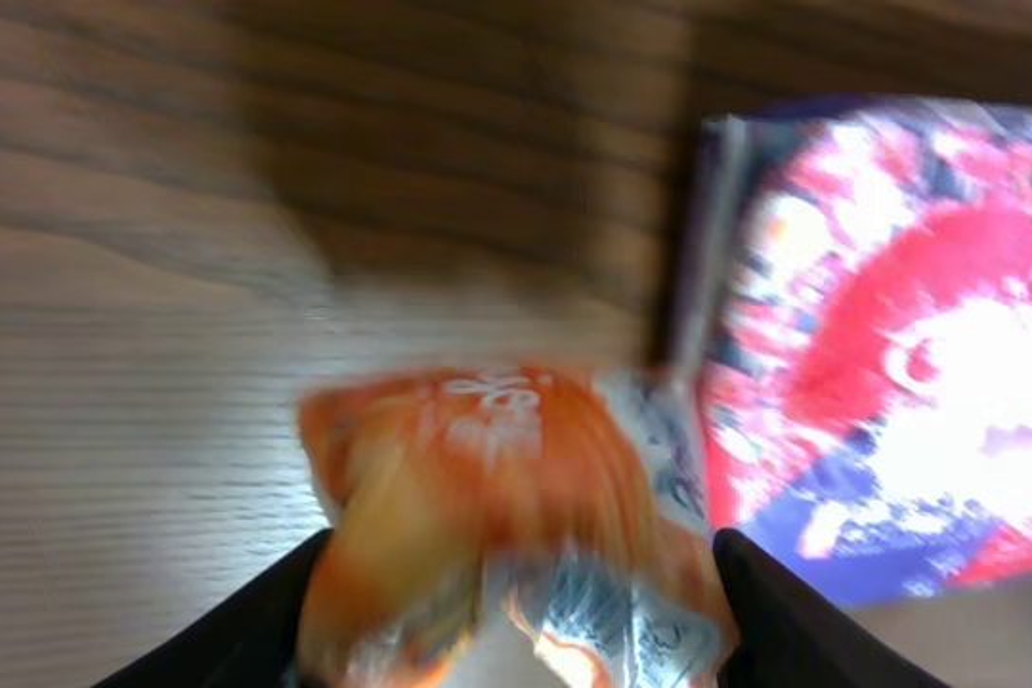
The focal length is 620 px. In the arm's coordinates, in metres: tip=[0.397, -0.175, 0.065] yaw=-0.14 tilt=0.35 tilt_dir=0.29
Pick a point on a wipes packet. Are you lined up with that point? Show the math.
Wipes packet: pixel (541, 541)
Spot straight below the gripper: (517, 565)
Gap right in the image ~ 0.001 m
Gap up in the image ~ 0.010 m
Image right, in the arm's axes = (cos(yaw), sin(yaw)) = (cos(-0.14), sin(-0.14)) = (0.990, -0.140)
Image up, in the arm's axes = (-sin(yaw), cos(yaw)) = (0.140, 0.990)
Move = gap right * image right + gap up * image up = 0.001 * (0.990, -0.140) + 0.010 * (0.140, 0.990) = (0.002, 0.010) m
Target = tip + move = (0.397, -0.175) + (0.002, 0.010) = (0.399, -0.165) m
Distance to move = sqrt(0.002**2 + 0.010**2) = 0.010 m
Lined up (within 0.02 m)? 0.010 < 0.02, so yes
